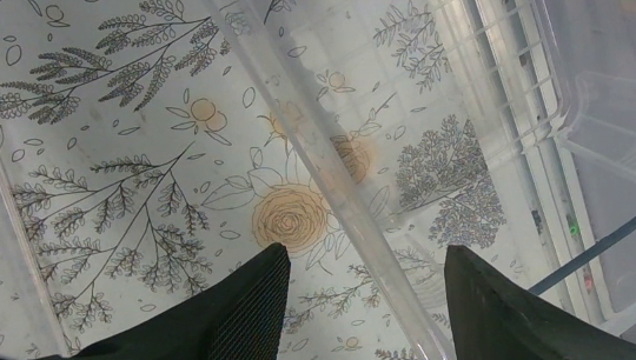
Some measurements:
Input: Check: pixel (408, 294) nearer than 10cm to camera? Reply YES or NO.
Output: NO
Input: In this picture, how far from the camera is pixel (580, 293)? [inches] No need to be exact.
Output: Close to 14in.
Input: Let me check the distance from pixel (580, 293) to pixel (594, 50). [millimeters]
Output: I'd say 184mm.
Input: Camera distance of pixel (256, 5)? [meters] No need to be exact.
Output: The depth is 0.23m.
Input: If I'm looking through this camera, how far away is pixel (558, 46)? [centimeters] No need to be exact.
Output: Pixel (558, 46) sits about 26cm away.
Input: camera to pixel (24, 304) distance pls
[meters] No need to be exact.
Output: Roughly 0.25m from the viewpoint.
